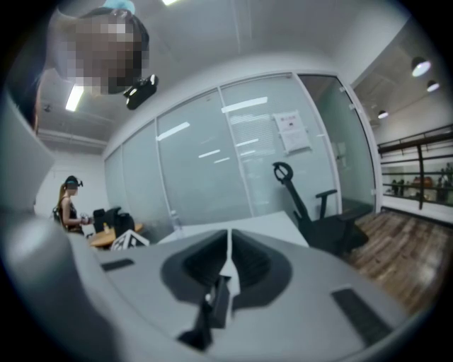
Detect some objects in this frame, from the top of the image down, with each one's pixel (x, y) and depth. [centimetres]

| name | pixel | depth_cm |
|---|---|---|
| white paper sign | [293, 133] | 104.6 |
| clear plastic bottle | [175, 221] | 69.3 |

